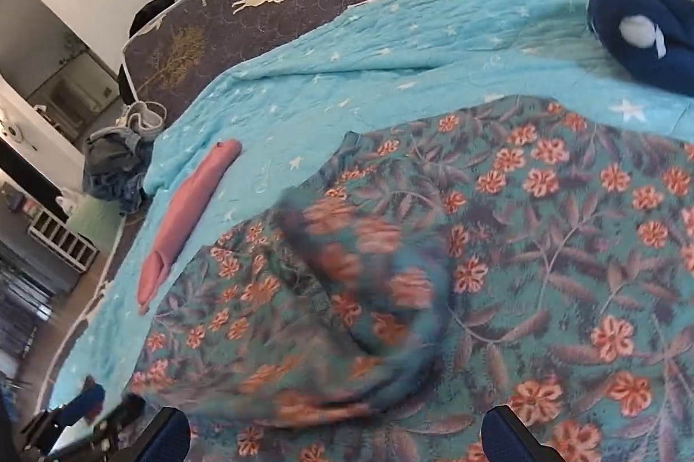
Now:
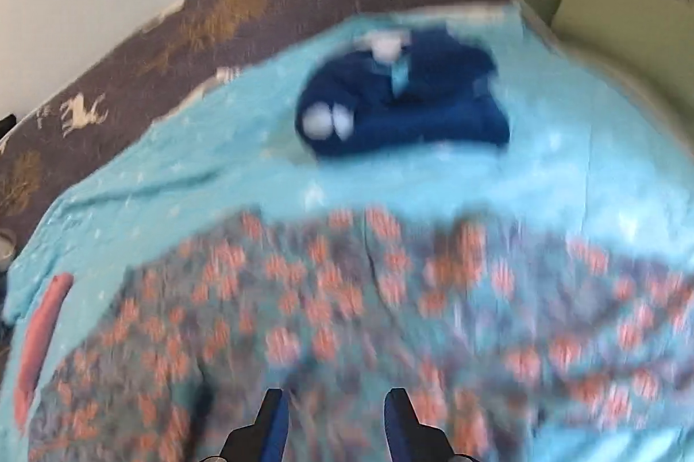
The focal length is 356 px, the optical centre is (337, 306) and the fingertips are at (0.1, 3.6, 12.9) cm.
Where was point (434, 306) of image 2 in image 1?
out of view
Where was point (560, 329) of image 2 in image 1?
out of view
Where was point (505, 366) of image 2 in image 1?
out of view
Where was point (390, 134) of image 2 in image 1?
out of view
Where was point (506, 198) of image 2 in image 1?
out of view
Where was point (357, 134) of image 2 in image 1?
[667, 63]
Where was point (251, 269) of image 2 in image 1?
[579, 170]
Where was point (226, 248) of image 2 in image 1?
[534, 135]
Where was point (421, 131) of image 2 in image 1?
out of view
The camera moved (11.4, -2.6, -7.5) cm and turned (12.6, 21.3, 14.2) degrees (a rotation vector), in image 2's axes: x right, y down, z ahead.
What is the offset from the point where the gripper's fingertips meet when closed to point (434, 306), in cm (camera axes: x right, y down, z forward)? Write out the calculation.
Same point in image 1: out of view, so can't triangulate
Estimated depth ≈ 18.8 cm
Right of the camera = (x - centre x) · depth / focal length = (434 - 337) · 18.8 / 356 = 5.1 cm
Down from the camera = (y - centre y) · depth / focal length = (306 - 306) · 18.8 / 356 = 0.0 cm
Offset = (right, down, depth) - fingertips = (5.1, 0.0, 18.8) - (0.1, 3.6, 12.9) = (5.0, -3.6, 5.9) cm
Between the fingers? no
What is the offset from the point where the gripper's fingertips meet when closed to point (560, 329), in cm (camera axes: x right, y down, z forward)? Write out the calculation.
Same point in image 1: out of view, so can't triangulate
Estimated depth ≈ 15.5 cm
Right of the camera ≈ 11.4 cm
Down from the camera ≈ 1.2 cm
Offset = (right, down, depth) - fingertips = (11.4, 1.2, 15.5) - (0.1, 3.6, 12.9) = (11.3, -2.4, 2.6) cm
Between the fingers? no
